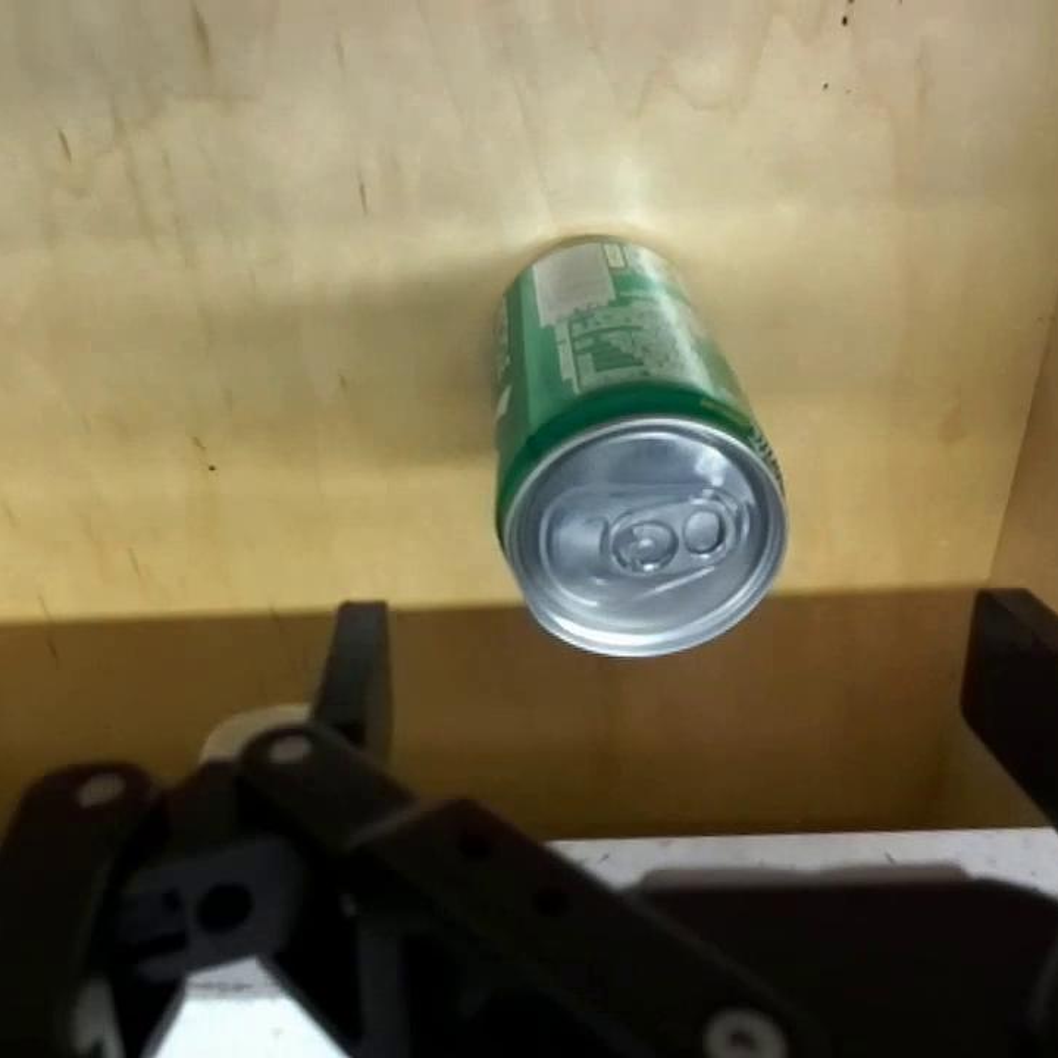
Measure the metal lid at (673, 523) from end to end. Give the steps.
Actual size ≈ 5.2 cm
Edge pixels: (524, 589), (775, 480)
Apparent size = √((775 - 524)² + (589 - 480)²) = 274 px
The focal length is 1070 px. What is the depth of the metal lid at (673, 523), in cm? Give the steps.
Distance = focal length × actual size / apparent size = 1070 × 5.2 / 274 = 20.3 cm
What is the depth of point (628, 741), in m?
0.37
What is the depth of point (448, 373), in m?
0.30
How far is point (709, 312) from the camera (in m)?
0.29
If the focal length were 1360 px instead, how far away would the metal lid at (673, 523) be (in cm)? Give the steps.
Distance = focal length × actual size / apparent size = 1360 × 5.2 / 274 = 25.8 cm
